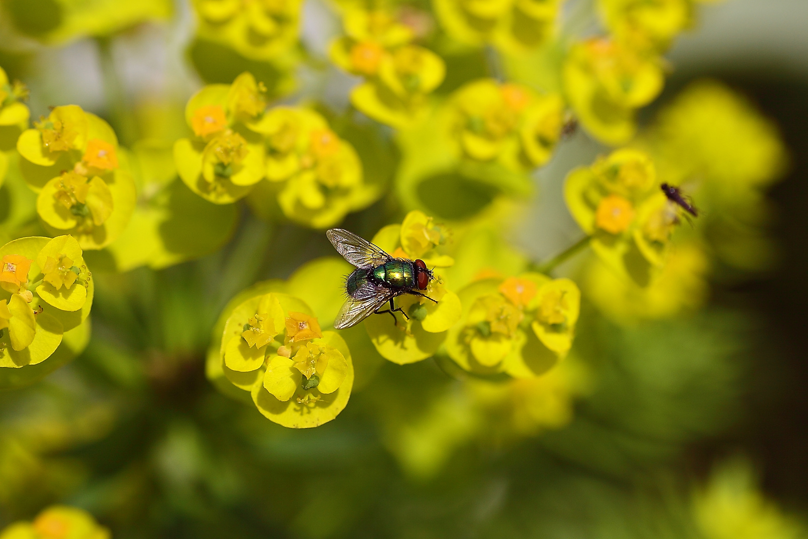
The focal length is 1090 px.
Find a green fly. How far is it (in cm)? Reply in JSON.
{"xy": [375, 279], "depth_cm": 9.7}
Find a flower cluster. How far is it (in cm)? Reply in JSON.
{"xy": [269, 156], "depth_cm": 9.9}
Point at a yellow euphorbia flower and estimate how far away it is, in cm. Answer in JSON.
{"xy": [78, 176], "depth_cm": 9.2}
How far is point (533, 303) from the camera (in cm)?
9.6
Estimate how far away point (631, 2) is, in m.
0.121
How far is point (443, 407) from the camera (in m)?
0.138
